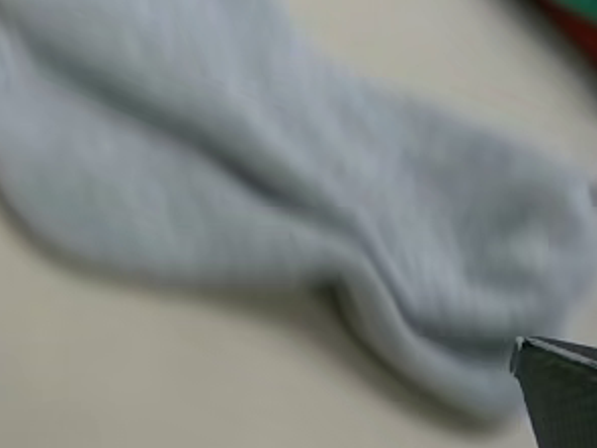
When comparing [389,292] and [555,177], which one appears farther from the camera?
[555,177]

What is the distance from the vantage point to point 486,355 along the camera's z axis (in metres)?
0.21

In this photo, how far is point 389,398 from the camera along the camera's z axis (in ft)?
0.59

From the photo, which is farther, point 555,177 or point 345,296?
point 555,177

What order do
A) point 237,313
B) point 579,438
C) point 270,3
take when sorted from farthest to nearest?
point 270,3, point 237,313, point 579,438

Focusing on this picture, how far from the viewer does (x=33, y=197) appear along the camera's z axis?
0.501 ft

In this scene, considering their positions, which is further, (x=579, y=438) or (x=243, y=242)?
(x=243, y=242)

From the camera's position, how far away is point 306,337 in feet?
0.58

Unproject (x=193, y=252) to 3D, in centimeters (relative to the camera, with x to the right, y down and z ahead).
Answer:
(-2.3, 0.6, 16.9)

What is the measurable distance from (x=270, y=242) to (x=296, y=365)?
0.096 feet

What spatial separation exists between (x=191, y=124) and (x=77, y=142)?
0.03 metres

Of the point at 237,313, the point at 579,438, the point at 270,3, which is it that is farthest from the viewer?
the point at 270,3

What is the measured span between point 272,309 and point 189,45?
0.235 feet

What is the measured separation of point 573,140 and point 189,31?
0.16m

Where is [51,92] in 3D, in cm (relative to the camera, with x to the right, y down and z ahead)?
(-5.3, -2.9, 16.9)

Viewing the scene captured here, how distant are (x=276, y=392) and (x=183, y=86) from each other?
77 mm

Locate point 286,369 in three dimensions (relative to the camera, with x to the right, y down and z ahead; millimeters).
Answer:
(-3, 31, 168)

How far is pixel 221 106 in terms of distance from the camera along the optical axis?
19.6cm

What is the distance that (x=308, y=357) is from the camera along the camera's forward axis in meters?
0.17

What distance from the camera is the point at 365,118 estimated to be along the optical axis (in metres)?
0.23

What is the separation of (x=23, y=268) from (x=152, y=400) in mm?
35

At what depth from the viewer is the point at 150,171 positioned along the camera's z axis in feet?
0.57

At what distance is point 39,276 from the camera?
5.68 inches
